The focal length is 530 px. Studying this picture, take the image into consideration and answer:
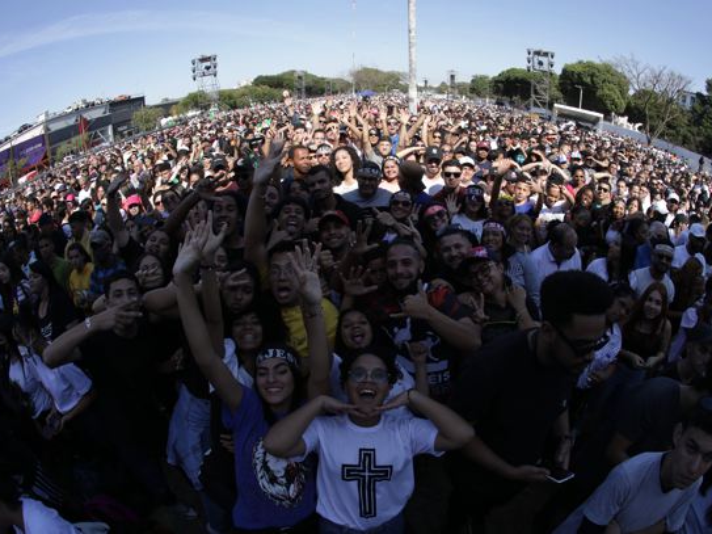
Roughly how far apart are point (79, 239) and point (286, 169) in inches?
107

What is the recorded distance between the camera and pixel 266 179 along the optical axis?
142 inches

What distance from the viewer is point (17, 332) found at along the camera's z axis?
348 cm

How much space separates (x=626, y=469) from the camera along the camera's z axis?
2.13 metres

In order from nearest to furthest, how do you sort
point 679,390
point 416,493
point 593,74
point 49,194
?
point 679,390 < point 416,493 < point 49,194 < point 593,74

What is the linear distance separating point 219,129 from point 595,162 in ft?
64.9

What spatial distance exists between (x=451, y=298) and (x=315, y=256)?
83 cm

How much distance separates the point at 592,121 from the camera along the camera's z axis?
4793cm

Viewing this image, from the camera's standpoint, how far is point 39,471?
2.82 metres

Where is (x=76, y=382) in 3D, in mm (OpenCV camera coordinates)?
(-1627, 673, 3169)

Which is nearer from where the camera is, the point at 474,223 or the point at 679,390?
the point at 679,390

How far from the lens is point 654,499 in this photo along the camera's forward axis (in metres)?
2.11

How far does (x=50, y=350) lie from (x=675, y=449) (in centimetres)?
293

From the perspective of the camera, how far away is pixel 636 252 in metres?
5.22

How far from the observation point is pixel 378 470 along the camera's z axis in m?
2.22

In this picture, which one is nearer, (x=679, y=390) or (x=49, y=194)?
(x=679, y=390)

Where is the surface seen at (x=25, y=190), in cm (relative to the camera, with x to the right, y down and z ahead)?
(-1303, -301, 2154)

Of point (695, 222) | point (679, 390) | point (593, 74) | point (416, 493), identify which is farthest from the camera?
point (593, 74)

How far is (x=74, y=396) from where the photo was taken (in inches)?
126

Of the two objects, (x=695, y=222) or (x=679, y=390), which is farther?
(x=695, y=222)

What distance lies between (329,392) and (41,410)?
2121 millimetres

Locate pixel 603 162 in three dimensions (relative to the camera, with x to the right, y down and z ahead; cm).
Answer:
(588, -249, 1235)

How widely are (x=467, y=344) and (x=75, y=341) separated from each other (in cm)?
203
